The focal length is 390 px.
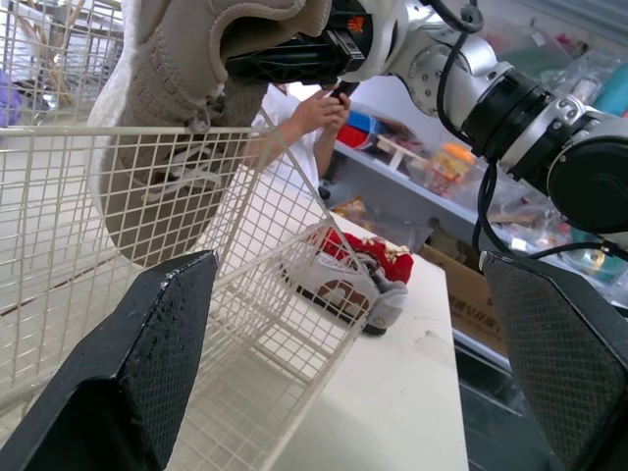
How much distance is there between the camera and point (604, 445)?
60 millimetres

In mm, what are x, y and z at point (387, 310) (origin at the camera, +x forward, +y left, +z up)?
(452, -83, -88)

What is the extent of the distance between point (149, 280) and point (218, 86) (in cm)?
14.1

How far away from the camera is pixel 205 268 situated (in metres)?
0.093

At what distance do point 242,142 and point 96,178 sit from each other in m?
0.088

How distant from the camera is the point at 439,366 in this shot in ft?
1.554

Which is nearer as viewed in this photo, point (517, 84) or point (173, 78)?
point (173, 78)

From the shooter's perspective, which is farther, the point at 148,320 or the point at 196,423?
the point at 196,423

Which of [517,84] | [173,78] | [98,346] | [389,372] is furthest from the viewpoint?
[389,372]

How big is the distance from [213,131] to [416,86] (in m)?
0.170

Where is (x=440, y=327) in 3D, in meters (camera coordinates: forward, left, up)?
(0.560, -0.180, -0.134)

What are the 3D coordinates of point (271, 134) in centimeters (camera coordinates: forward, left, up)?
(26.2, 3.0, 6.8)

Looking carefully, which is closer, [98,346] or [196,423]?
[98,346]

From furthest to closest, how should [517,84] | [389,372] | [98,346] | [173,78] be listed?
[389,372] > [517,84] > [173,78] > [98,346]

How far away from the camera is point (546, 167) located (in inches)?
10.38

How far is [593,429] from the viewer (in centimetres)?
6.1

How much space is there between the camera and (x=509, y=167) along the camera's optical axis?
0.915ft

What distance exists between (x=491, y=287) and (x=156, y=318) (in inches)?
3.10

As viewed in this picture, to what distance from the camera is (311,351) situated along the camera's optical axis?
0.392m

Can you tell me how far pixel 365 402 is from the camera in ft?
1.197

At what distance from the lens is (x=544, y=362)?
74 millimetres

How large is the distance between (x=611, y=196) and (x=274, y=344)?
294 mm

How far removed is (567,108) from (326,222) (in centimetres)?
17.8
